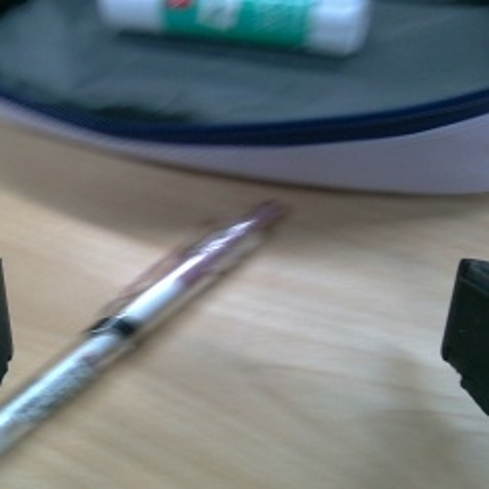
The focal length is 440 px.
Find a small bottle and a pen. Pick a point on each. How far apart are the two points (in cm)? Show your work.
Small bottle: at (320, 25), depth ≈ 14.4 cm
Pen: at (196, 263), depth ≈ 13.2 cm
Gap in the image plane ≈ 8.7 cm
Depth gap = 14.4 − 13.2 = 1.2 cm
Total distance = √(gap in the image plane² + depth gap²) = √(8.7² + 1.2²) = 8.8 cm
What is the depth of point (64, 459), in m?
0.114
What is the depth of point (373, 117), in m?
0.098
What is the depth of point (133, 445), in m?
0.113
